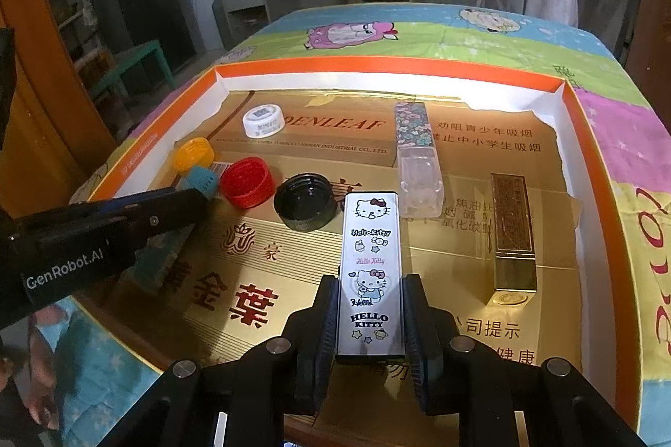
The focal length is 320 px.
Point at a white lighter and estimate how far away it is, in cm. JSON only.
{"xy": [371, 331], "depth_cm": 10.7}
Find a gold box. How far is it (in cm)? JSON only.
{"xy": [513, 244], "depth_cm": 12.0}
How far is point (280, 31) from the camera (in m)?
0.409
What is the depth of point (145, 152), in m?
0.194
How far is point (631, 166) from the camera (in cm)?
17.1
